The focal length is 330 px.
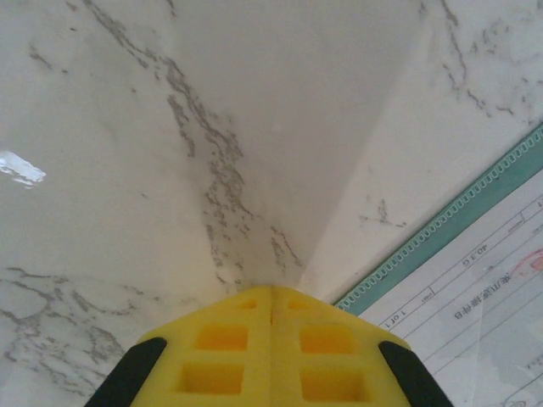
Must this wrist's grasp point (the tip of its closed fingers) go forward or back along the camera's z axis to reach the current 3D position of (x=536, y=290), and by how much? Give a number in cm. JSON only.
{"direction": "forward", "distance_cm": 2.2}

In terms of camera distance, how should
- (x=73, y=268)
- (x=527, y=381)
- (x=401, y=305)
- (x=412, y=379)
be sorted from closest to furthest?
(x=412, y=379) < (x=73, y=268) < (x=401, y=305) < (x=527, y=381)

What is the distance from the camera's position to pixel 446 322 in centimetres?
11.3

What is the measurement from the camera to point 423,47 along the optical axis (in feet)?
0.23

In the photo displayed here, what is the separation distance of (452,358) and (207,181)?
0.12 meters

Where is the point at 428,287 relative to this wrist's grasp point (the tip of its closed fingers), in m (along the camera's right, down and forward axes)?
(0.048, -0.003, 0.007)

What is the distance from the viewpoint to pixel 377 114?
0.246ft

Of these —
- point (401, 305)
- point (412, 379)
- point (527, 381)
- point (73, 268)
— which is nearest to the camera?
point (412, 379)

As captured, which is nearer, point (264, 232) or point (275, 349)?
point (275, 349)

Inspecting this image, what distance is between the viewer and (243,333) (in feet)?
0.23

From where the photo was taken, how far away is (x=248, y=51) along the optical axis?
0.208 feet

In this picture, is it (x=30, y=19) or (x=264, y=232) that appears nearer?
(x=30, y=19)

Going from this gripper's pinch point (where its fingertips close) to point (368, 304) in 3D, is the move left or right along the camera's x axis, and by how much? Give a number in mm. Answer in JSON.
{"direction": "right", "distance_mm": 28}

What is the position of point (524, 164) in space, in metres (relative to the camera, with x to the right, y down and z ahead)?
(0.070, -0.010, 0.091)

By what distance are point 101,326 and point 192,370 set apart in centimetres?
3.6

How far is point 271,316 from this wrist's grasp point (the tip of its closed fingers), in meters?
0.02

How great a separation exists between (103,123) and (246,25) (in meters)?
0.03

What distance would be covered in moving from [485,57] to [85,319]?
11.2 centimetres

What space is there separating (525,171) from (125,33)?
0.345ft

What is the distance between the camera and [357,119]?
7.4 centimetres

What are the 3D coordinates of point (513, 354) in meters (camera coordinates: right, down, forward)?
(0.097, 0.061, 0.131)

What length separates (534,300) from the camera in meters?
0.12

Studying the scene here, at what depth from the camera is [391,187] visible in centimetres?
8.4

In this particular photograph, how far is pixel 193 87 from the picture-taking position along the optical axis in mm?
64

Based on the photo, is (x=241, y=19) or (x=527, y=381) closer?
(x=241, y=19)

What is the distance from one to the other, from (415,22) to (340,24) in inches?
0.66

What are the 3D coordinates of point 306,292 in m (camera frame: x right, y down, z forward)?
(0.010, 0.025, 0.092)
